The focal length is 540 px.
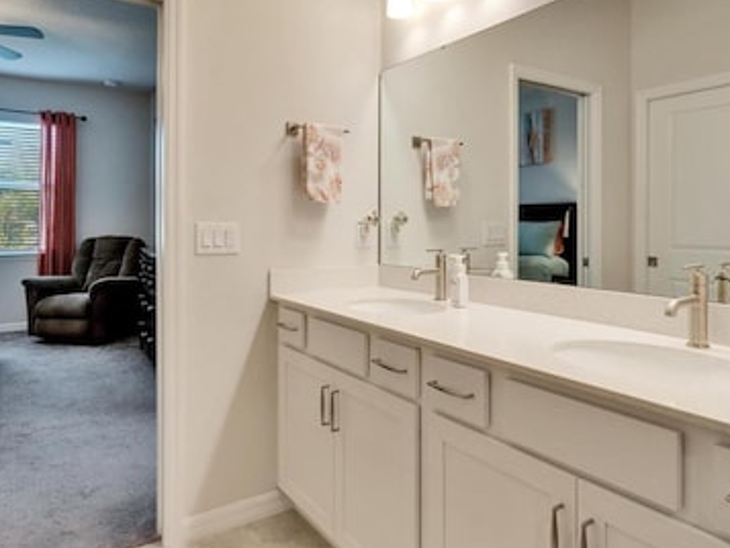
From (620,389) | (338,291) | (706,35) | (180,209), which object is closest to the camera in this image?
(620,389)

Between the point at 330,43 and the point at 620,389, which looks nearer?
the point at 620,389

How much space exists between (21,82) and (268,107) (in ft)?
15.8

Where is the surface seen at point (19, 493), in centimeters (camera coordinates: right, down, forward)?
(-146, 91, 237)

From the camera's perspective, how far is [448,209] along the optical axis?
84.6 inches

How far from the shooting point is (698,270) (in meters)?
1.31

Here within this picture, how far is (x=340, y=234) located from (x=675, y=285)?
4.33ft

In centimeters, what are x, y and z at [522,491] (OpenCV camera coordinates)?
(32, 44, 116)

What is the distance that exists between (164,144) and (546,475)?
1624mm

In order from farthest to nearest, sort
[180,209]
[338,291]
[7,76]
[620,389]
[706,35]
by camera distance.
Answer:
[7,76] → [338,291] → [180,209] → [706,35] → [620,389]

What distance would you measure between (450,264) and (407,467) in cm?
81

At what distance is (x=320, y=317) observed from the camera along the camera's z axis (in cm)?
186

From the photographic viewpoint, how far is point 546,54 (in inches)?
67.4

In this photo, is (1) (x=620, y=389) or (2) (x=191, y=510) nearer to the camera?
(1) (x=620, y=389)

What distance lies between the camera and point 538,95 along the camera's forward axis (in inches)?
69.2

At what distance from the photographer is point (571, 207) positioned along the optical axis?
1.68 metres

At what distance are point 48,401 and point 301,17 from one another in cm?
289

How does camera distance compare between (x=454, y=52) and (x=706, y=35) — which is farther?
(x=454, y=52)

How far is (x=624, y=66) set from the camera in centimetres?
149

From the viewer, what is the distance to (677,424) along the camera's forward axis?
0.90 m

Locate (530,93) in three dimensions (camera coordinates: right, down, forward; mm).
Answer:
(554, -612, 1786)

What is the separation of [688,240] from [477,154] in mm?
833

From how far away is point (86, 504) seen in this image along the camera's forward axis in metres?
2.30
